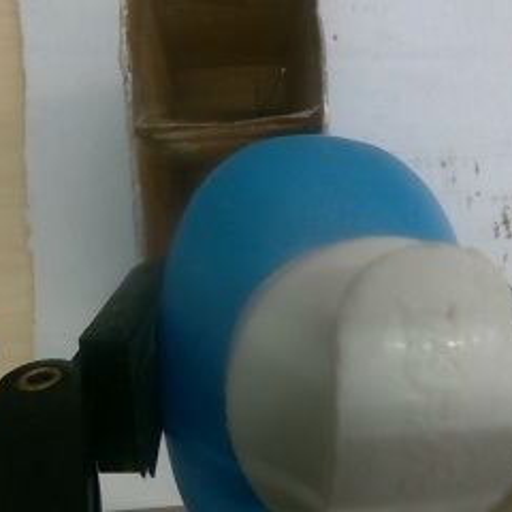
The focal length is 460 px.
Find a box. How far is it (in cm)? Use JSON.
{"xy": [220, 56], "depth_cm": 38.2}
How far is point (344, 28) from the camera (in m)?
0.415
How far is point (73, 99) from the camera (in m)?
0.410
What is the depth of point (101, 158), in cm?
41.1
